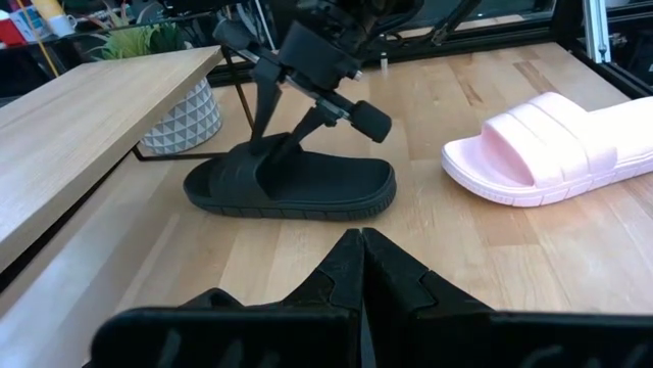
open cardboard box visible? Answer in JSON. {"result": false}
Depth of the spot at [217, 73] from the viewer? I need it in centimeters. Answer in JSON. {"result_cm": 66.9}
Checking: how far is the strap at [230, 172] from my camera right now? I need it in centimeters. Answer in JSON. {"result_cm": 33.8}
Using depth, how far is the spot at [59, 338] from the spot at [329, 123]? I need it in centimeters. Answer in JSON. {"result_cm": 30.7}
